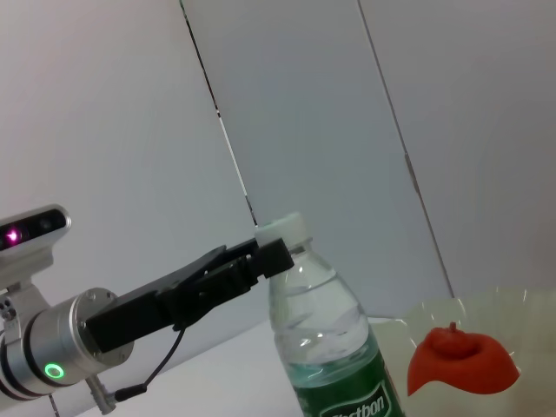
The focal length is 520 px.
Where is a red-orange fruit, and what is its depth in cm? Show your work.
Position in the image: (456, 360)
Edge pixels: (411, 359), (511, 358)
Apparent span = sqrt((511 - 411)**2 + (359 - 358)**2) = 100 px
Real span ~ 7.7 cm
Depth = focal length * real span / apparent span = 520 * 7.7 / 100 = 40.0 cm
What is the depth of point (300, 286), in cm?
32.7
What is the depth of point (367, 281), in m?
0.76
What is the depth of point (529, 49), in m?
0.47
